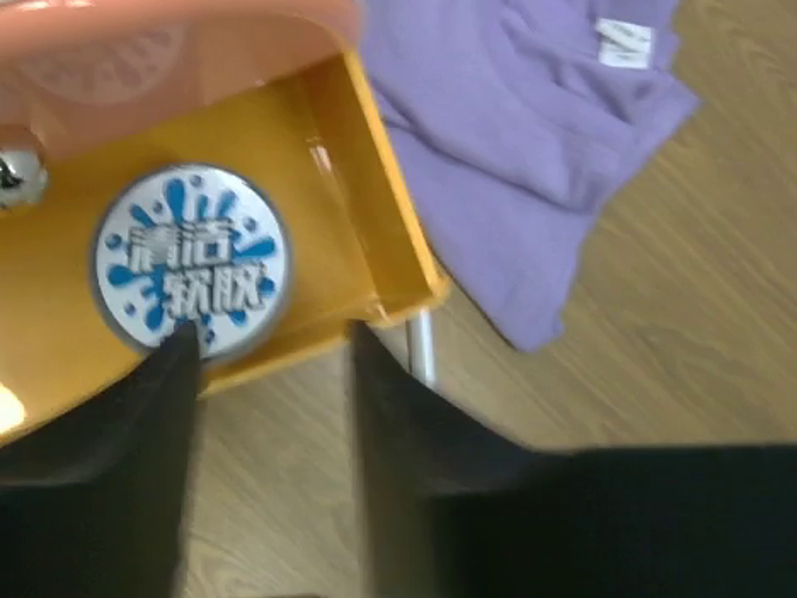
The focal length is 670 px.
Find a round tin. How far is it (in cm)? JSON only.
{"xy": [189, 263], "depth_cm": 20.6}
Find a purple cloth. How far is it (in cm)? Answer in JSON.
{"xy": [518, 91], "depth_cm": 36.5}
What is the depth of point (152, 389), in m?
0.102
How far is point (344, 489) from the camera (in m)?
0.378
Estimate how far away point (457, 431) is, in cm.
8.4
